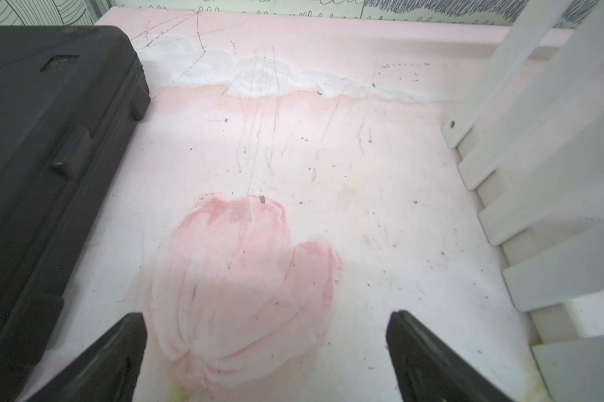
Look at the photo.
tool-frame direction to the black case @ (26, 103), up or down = up
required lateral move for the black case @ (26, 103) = left
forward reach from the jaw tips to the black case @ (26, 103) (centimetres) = 9
